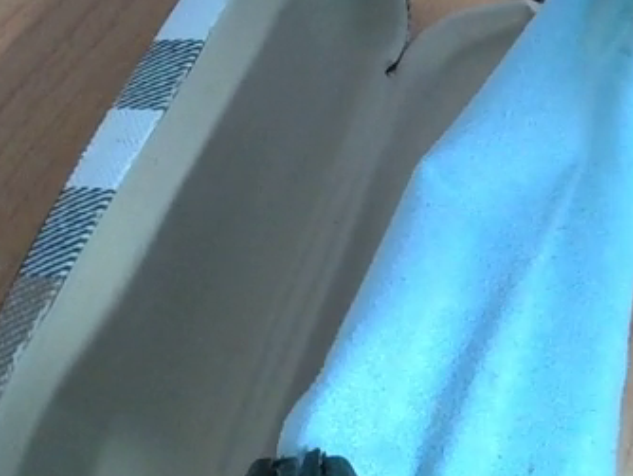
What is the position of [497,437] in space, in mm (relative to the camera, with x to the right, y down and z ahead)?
(26, 28, 106)

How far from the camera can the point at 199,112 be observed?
0.433 feet

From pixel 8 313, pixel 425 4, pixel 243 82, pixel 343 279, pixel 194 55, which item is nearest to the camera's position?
pixel 8 313

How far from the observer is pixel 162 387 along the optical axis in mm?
139

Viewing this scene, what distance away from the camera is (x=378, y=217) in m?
0.178

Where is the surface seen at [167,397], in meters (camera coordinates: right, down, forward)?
(-0.028, 0.030, 0.140)

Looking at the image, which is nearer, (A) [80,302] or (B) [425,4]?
(A) [80,302]

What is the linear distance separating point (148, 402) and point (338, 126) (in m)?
0.081

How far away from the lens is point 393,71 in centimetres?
19.1

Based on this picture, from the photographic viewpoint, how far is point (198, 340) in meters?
0.148

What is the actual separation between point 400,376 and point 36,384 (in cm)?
5.2

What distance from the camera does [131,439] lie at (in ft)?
0.433

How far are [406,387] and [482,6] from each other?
0.122 meters

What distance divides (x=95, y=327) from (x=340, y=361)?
42 millimetres

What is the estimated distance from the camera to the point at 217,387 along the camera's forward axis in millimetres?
150

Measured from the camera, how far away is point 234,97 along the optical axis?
0.472ft

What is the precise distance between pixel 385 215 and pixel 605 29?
66 mm

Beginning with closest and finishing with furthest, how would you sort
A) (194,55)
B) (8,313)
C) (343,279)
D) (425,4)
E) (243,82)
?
(8,313) < (194,55) < (243,82) < (343,279) < (425,4)

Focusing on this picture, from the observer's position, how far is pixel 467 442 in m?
0.104

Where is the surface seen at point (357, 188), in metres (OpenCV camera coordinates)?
(0.010, -0.012, 0.180)

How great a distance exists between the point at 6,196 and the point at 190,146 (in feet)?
0.170

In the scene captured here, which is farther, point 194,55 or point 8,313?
point 194,55

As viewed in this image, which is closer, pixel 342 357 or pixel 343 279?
pixel 342 357
